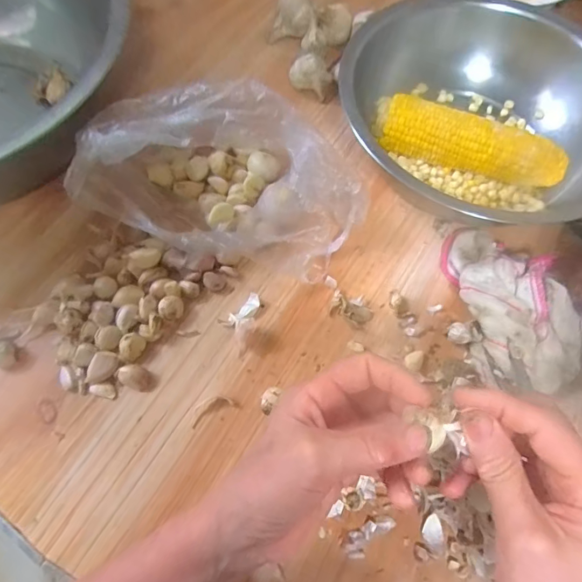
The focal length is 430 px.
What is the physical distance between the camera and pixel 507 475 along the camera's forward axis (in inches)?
8.13

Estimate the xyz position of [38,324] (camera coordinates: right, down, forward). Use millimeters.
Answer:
(-207, 28, 363)

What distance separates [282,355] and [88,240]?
0.219 m

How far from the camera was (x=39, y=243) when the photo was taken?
1.316 feet

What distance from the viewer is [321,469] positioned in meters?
0.212

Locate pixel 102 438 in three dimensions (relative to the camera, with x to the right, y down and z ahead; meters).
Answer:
(-0.145, 0.114, 0.336)

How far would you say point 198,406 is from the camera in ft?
1.129

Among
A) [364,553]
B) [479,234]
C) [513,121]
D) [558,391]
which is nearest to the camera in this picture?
[364,553]

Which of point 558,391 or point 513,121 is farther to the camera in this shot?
point 513,121

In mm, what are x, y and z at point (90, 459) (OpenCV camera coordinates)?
(-151, 128, 330)

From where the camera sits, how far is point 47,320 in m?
0.363

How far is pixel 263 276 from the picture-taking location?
1.270ft

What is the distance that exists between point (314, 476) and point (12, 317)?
29.9cm

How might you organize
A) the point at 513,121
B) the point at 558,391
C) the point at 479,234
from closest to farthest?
the point at 558,391, the point at 479,234, the point at 513,121

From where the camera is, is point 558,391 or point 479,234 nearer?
point 558,391

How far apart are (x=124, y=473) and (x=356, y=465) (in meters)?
0.200

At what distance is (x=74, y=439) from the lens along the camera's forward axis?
1.103ft

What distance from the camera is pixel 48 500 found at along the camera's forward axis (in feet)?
1.042

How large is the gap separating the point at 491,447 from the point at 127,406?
0.874 ft

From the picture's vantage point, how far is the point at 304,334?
0.372 metres

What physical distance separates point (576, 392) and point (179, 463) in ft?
1.080

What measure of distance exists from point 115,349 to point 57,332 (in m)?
0.049
